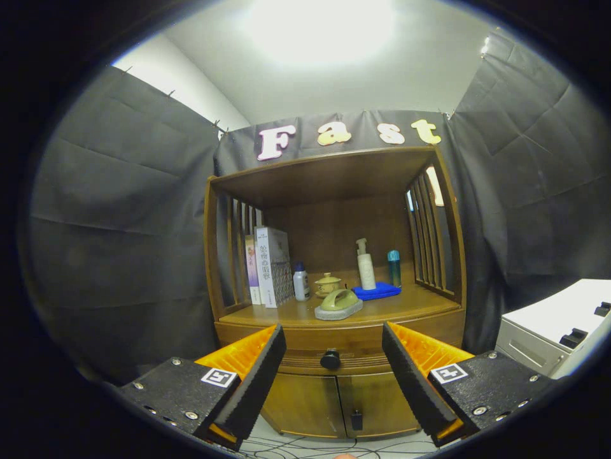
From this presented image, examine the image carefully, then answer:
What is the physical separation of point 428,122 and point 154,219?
196.5 centimetres

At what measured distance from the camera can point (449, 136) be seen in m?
1.154

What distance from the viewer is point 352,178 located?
0.536 m

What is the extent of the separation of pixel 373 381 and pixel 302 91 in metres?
2.709

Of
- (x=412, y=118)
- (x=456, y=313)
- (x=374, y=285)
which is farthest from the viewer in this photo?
(x=412, y=118)

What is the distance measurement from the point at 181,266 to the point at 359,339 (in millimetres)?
924

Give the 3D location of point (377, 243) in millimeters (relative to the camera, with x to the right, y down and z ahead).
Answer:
(246, 56, 689)

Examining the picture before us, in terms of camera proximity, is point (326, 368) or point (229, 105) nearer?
point (326, 368)

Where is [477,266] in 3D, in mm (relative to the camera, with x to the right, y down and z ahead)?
(991, 240, 885)

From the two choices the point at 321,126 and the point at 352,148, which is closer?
the point at 352,148

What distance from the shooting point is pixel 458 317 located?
28.5 centimetres

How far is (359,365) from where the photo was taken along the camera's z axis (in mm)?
313

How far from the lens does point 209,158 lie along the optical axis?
51.36 inches

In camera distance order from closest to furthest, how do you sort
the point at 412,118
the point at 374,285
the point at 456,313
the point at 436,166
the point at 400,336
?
the point at 400,336 → the point at 456,313 → the point at 436,166 → the point at 374,285 → the point at 412,118

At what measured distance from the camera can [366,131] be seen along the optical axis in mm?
1333

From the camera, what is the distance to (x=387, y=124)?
4.294 ft

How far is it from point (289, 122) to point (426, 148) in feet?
4.806

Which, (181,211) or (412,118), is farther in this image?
(412,118)

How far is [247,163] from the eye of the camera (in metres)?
1.405

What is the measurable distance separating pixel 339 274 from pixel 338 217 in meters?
0.230

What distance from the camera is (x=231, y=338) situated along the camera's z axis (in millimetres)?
385

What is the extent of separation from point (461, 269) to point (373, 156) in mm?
325

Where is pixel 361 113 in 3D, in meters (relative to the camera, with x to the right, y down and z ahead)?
(0.417, -1.089, 1.405)
